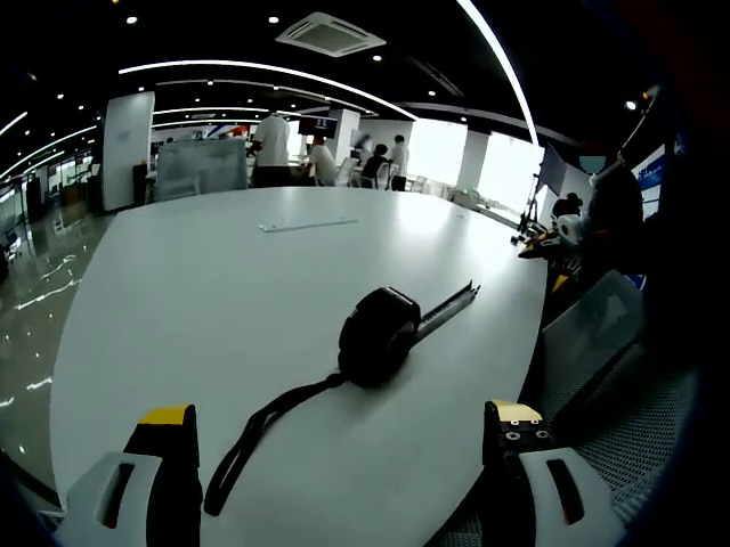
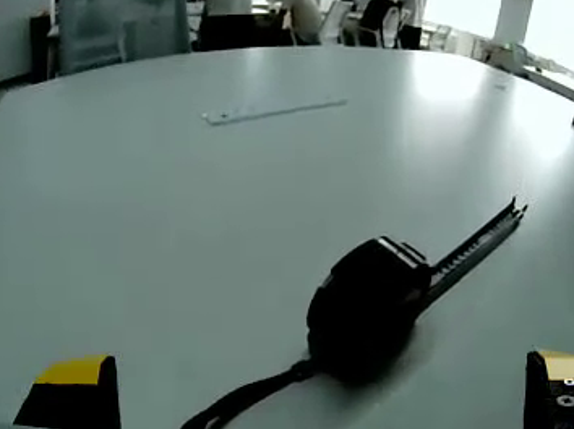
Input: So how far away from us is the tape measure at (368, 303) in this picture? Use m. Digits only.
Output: 0.186
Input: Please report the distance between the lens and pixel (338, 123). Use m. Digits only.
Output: 0.588
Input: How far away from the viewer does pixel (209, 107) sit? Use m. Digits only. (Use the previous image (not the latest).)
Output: 4.019
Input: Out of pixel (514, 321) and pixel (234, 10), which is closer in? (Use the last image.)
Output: pixel (514, 321)
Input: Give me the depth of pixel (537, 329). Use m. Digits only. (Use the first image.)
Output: 0.369
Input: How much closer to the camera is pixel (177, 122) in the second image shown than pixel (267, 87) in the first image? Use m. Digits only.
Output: 3.409
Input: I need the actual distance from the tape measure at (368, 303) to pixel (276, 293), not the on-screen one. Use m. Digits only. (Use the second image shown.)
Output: 0.108
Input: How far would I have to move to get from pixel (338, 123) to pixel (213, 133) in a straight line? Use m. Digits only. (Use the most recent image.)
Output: 0.219
